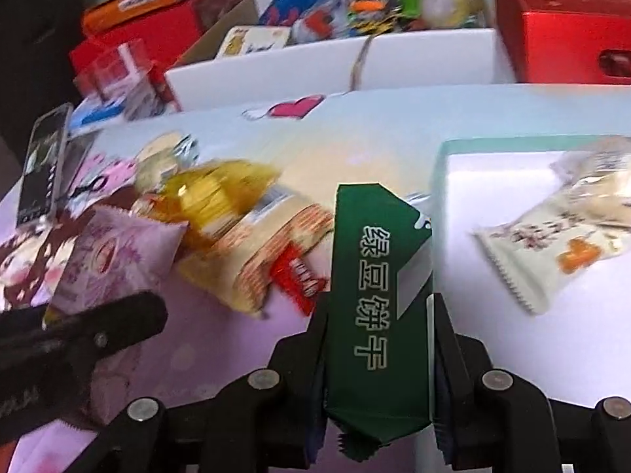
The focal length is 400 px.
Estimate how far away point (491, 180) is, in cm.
28.2
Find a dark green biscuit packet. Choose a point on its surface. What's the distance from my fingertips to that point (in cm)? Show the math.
Where the fingertips would meet: pixel (377, 309), depth ~ 12.9 cm
Dark green biscuit packet: pixel (378, 286), depth ~ 9.8 cm
Ahead = object depth - fingertip depth = 9.8 - 12.9 = -3.1 cm
Right of the fingertips ~ 0.0 cm
Down from the fingertips ~ -1.5 cm
Total distance = sqrt(ahead**2 + right**2 + down**2) = sqrt((-3.1)**2 + 0.0**2 + (-1.5)**2) = 3.4 cm
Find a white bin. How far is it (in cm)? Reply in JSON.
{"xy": [329, 64], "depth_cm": 42.5}
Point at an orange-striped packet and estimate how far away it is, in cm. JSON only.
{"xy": [270, 254], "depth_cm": 22.8}
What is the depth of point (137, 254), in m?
0.141
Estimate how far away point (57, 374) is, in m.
0.072
